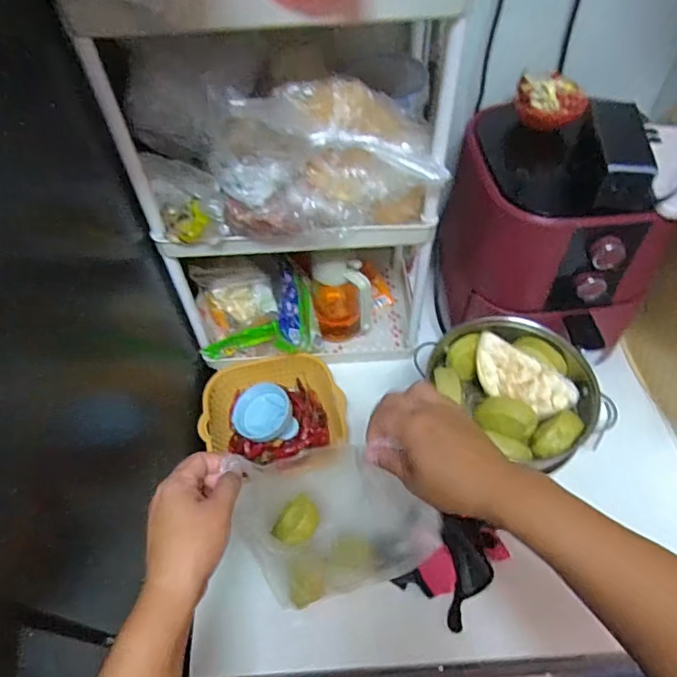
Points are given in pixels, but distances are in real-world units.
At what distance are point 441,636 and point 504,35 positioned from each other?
705mm

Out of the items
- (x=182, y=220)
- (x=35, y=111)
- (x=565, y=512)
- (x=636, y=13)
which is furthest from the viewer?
(x=636, y=13)

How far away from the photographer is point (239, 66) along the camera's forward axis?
0.507 metres

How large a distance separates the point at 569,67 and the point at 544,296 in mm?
302

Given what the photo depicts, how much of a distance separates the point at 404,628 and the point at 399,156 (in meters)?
0.527

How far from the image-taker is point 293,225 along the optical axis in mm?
547

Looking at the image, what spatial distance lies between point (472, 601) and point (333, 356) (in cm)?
39.1

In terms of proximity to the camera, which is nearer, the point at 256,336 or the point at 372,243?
the point at 372,243

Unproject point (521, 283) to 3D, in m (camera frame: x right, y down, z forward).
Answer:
(0.221, -0.066, 0.619)

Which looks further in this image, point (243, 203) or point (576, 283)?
point (576, 283)

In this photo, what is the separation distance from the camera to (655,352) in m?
0.719

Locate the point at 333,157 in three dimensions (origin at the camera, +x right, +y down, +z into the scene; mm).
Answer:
(-5, -184, 521)

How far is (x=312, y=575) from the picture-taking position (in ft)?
1.826

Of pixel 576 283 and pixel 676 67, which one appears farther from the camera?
pixel 676 67

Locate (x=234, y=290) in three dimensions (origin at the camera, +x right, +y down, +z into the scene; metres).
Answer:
(-0.157, -0.073, 0.776)

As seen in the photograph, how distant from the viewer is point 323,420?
2.396 ft

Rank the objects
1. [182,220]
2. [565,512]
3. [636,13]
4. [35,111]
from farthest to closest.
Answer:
1. [636,13]
2. [182,220]
3. [35,111]
4. [565,512]

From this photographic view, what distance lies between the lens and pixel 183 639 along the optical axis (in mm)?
354

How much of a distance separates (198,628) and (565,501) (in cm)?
45.2

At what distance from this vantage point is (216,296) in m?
0.764

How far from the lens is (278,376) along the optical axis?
0.765 meters

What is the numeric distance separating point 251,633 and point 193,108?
1.917ft

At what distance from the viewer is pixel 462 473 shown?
0.372 m
